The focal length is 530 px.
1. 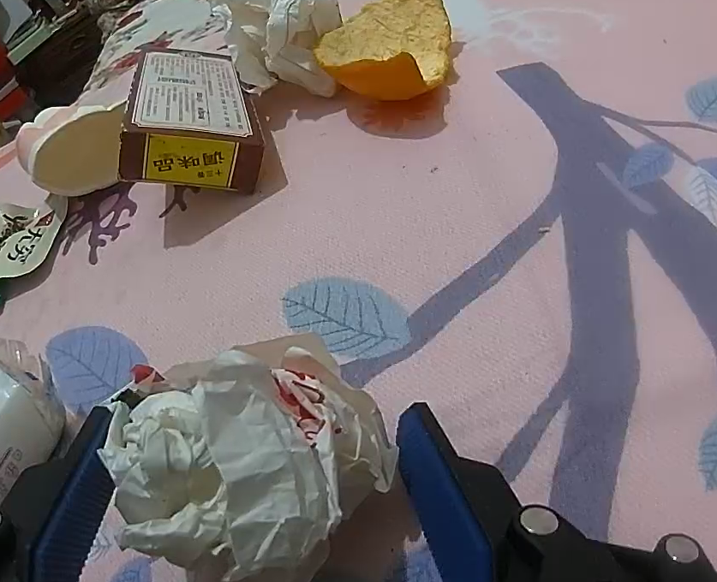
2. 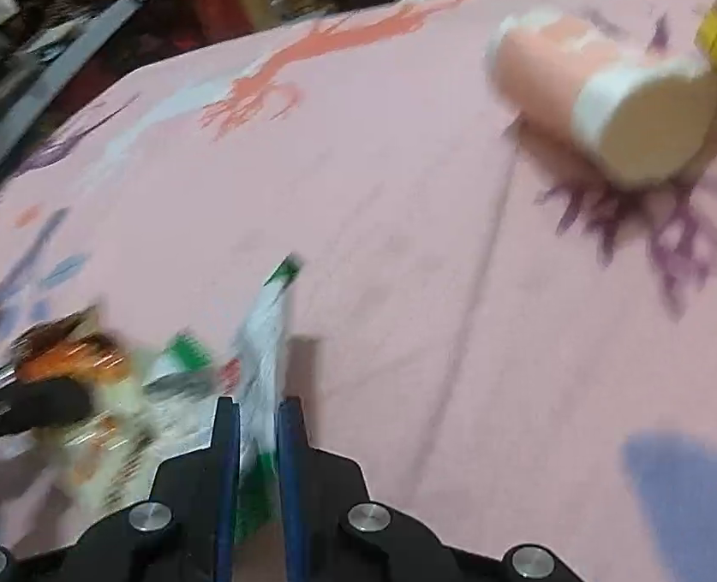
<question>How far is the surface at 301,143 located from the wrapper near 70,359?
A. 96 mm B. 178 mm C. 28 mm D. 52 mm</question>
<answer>B. 178 mm</answer>
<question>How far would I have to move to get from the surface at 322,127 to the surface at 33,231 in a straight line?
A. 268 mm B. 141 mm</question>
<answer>A. 268 mm</answer>
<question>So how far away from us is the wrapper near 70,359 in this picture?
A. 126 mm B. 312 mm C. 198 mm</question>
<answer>C. 198 mm</answer>
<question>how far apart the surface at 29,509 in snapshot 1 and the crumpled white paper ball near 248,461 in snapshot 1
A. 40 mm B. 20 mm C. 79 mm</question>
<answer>A. 40 mm</answer>
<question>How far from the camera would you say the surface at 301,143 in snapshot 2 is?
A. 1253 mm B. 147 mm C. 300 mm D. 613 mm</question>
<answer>C. 300 mm</answer>
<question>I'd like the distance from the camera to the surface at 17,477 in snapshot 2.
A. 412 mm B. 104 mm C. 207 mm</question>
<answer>C. 207 mm</answer>
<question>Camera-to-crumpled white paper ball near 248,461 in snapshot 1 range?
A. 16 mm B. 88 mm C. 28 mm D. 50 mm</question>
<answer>B. 88 mm</answer>
